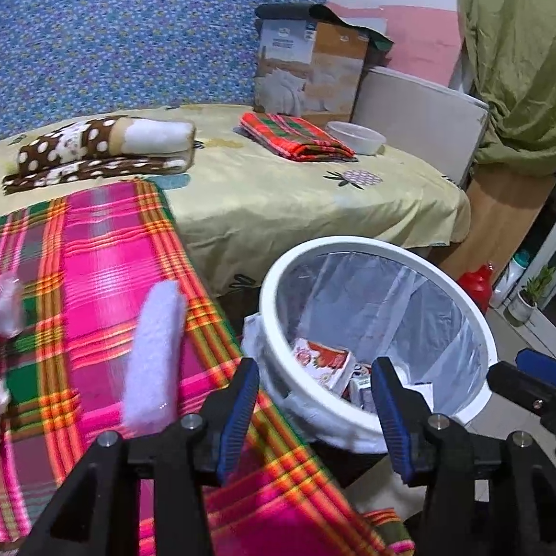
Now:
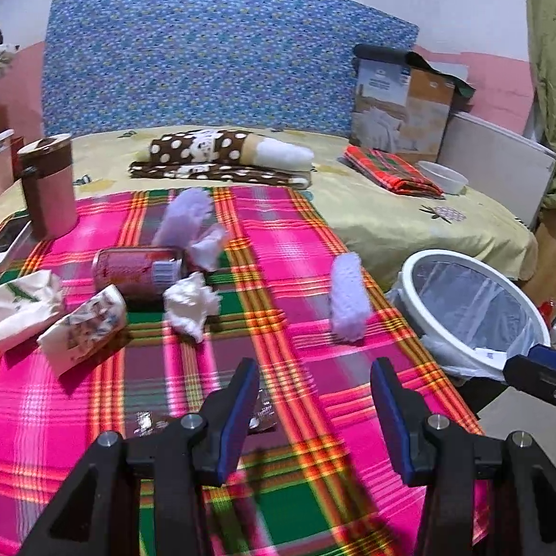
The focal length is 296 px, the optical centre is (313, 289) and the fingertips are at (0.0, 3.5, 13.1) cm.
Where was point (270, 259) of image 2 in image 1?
[80, 302]
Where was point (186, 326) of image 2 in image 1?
out of view
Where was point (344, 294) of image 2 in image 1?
[138, 364]
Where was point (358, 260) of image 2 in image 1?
[172, 294]
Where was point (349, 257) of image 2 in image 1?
[165, 290]
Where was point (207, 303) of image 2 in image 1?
out of view
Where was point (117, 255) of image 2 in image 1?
out of view
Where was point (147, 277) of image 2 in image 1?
out of view
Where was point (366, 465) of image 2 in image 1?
out of view
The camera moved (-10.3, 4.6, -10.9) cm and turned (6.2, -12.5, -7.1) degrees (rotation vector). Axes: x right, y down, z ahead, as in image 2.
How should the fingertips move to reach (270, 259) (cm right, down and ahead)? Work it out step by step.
Match in image 1: (80, 302)
Lens distortion: too large to triangulate
Depth: about 33.7 cm
Right of the camera = (x - centre x) * depth / focal length = (270 - 313) * 33.7 / 296 = -4.9 cm
Down from the camera = (y - centre y) * depth / focal length = (259 - 289) * 33.7 / 296 = -3.4 cm
From the fingertips = (right, down, depth) - fingertips = (-4.9, -3.4, 33.7) - (0.0, 3.5, 13.1) = (-4.9, -6.9, 20.6) cm
Between the fingers? no
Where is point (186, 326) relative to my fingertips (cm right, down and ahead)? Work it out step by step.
Match in image 1: out of view, so can't triangulate
Depth: about 21.4 cm
Right of the camera: about -9.9 cm
Down from the camera: about 2.9 cm
From the fingertips = (right, down, depth) - fingertips = (-9.9, 2.9, 21.4) - (0.0, 3.5, 13.1) = (-9.9, -0.6, 8.3) cm
Between the fingers? no
